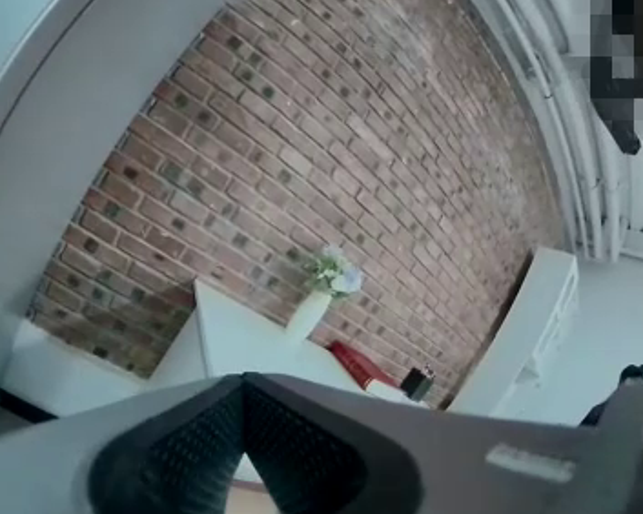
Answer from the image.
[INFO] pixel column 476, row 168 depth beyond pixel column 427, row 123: 23.2 cm
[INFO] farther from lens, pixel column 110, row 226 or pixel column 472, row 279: Pixel column 472, row 279
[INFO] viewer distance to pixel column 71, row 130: 22.9 cm
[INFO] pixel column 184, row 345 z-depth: 59.0 cm
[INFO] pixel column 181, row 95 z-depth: 61.5 cm
